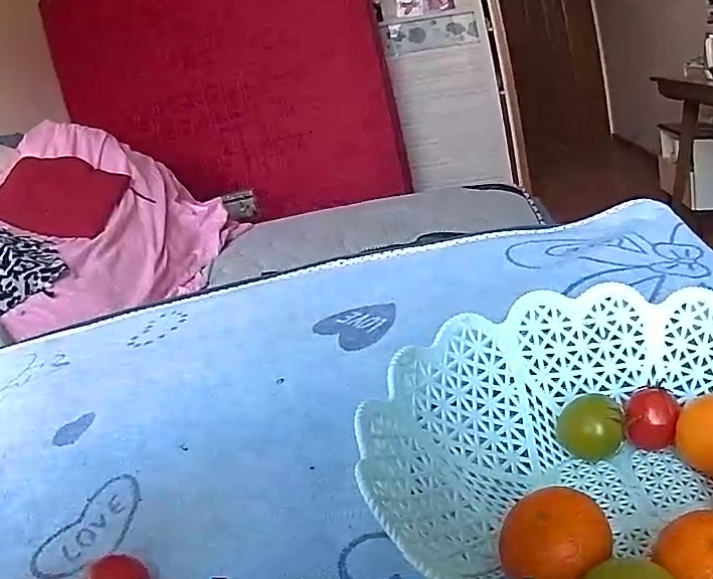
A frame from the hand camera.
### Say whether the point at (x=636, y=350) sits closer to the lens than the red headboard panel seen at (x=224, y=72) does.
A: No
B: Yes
B

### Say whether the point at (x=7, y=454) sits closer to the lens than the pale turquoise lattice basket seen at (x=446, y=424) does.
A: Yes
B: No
B

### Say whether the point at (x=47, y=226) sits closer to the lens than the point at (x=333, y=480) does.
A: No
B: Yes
A

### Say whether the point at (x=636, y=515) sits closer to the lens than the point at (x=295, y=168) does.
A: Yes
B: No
A

